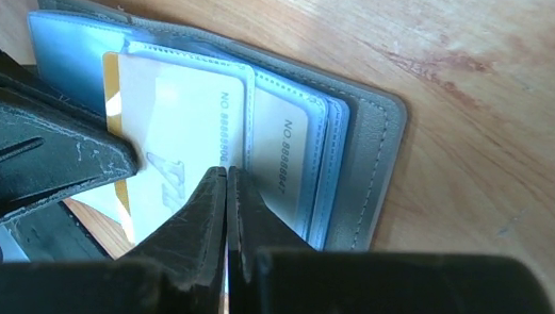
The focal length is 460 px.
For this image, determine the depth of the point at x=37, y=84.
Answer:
6.8 inches
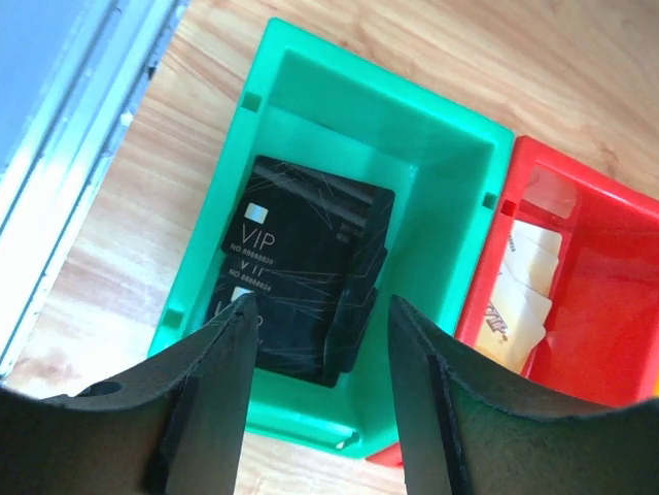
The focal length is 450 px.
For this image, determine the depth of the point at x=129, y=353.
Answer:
9.4 inches
